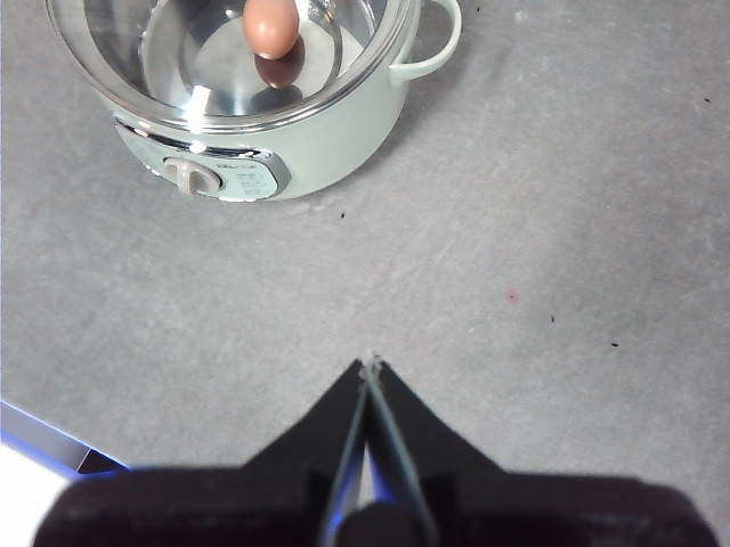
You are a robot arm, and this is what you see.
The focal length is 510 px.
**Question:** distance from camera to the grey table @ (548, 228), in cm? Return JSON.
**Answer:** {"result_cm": 43.6}

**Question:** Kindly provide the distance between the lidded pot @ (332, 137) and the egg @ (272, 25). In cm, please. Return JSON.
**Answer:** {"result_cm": 11.3}

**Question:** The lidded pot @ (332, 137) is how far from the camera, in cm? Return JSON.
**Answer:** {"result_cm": 34.7}

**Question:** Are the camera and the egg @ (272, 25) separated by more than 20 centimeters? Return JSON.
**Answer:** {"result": true}

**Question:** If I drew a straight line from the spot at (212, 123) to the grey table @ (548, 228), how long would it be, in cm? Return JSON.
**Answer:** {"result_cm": 27.9}

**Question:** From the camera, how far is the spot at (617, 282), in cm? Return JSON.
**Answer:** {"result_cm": 42.7}

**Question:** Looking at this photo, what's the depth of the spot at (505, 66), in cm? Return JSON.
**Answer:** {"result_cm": 46.7}

